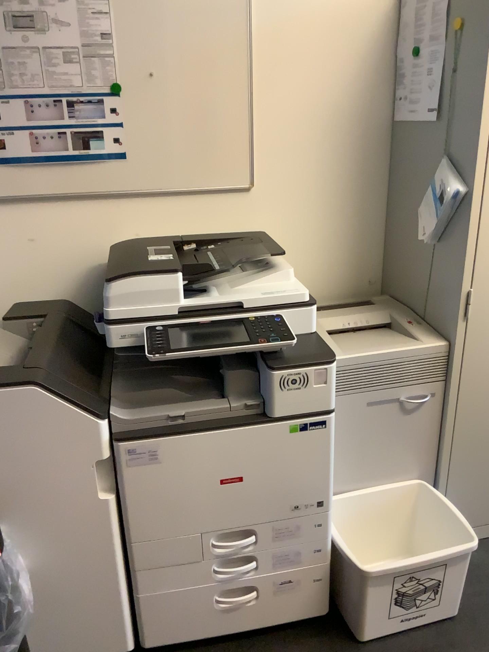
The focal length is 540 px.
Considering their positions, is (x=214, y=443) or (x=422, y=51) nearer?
(x=214, y=443)

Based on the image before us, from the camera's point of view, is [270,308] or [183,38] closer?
[270,308]

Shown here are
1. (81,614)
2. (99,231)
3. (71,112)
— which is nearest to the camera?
(81,614)

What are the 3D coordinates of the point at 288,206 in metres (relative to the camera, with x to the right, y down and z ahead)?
(0.16, -0.41, 1.95)

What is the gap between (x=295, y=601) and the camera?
5.42ft

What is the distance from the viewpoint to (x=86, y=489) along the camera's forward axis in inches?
54.3

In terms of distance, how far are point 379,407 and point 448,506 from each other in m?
0.38

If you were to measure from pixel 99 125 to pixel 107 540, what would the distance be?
1.23m

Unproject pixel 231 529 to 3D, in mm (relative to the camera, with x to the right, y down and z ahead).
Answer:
(-33, 588, 1508)

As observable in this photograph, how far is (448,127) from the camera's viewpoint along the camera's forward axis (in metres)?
1.59

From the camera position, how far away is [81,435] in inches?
52.4

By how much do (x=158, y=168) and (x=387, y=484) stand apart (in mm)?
1317

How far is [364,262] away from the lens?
2086 millimetres

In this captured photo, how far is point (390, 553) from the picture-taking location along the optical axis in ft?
6.19

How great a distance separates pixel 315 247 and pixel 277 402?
816mm

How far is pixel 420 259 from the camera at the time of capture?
1.84m

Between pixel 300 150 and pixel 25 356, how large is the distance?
3.70 ft

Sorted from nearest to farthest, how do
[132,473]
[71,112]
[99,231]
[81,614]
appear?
[132,473] < [81,614] < [71,112] < [99,231]

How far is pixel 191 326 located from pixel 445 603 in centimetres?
116

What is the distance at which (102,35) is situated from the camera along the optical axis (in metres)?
1.61

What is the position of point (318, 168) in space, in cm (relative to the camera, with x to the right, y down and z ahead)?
(27, -54, 192)

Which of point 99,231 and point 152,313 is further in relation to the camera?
point 99,231

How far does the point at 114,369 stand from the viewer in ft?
5.06
